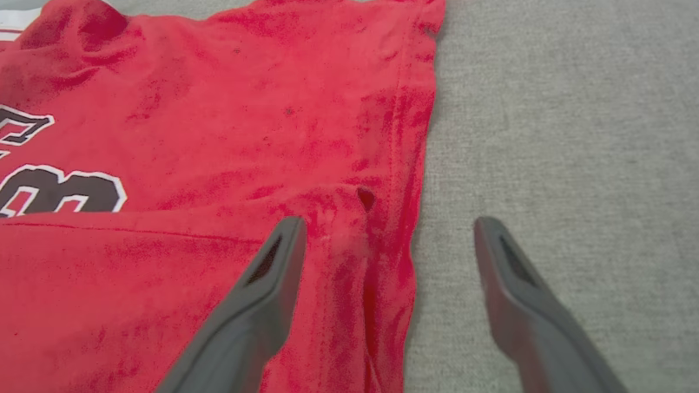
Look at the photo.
<question>Is the camera closer to point x=369, y=123 than to point x=471, y=311?</question>
<answer>no</answer>
<question>Give me the range from the camera to the red hem at x=387, y=261. Measure in inches.</question>
<answer>5.8 in</answer>
<question>Between point x=369, y=123 and the red hem at x=387, y=261, what's the distance? Measure in inches.</question>
<answer>2.4 in</answer>
<question>dist point x=400, y=364 to point x=412, y=39? Measure in inches.</question>
<answer>5.9 in</answer>
<question>depth of point x=694, y=180
Measure in inches.</question>
<answer>5.8 in</answer>
